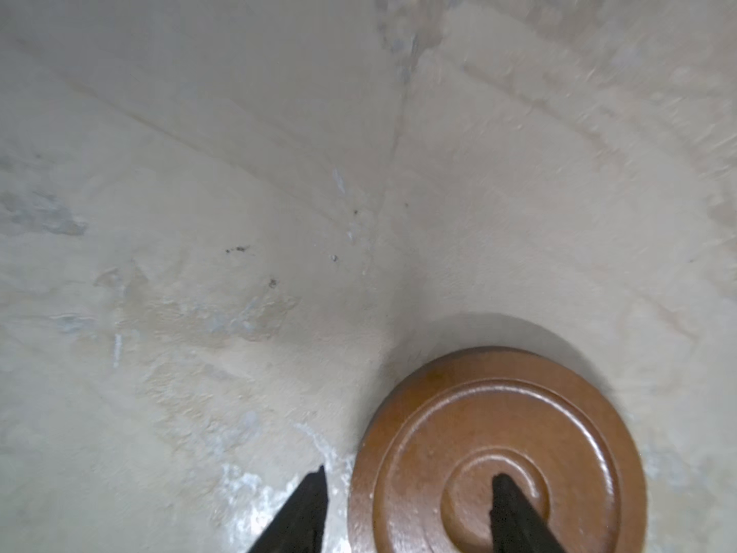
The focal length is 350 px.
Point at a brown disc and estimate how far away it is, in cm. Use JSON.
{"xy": [494, 409], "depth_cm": 12.4}
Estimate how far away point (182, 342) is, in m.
0.13
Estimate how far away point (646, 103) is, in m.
0.13
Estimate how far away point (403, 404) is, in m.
0.12
